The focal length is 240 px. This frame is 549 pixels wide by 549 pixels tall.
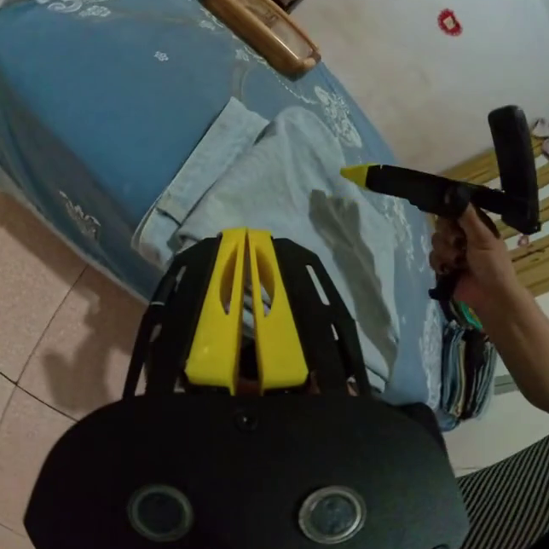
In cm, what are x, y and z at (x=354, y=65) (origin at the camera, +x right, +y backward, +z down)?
(105.2, -209.9, -245.4)

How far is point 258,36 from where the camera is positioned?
1.737ft

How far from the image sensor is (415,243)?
3.518 ft

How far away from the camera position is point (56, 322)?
686 mm

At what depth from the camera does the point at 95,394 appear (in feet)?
2.411

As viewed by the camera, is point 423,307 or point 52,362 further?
point 423,307

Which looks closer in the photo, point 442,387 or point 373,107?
point 442,387

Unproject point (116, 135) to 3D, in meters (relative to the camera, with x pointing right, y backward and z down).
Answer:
(-0.240, -0.272, -0.208)

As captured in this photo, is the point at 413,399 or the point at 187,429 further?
the point at 413,399

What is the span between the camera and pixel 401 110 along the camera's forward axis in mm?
2329

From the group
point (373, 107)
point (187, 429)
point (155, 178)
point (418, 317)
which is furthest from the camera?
point (373, 107)

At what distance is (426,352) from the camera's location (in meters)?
0.922

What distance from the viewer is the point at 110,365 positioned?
805mm

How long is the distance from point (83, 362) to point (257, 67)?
4.083 feet

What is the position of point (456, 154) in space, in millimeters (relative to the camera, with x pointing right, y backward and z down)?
(2480, -2408, -1464)

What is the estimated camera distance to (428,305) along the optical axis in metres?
1.037

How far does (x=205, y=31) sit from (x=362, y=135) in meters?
0.811

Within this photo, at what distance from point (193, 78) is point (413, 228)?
1.145m

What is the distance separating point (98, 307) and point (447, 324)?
1779 mm

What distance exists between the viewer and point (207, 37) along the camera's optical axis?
17.45 inches

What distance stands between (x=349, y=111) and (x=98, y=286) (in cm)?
141.2

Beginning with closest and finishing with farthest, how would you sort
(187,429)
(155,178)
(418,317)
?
(187,429) → (155,178) → (418,317)

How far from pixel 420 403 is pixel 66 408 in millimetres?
1391
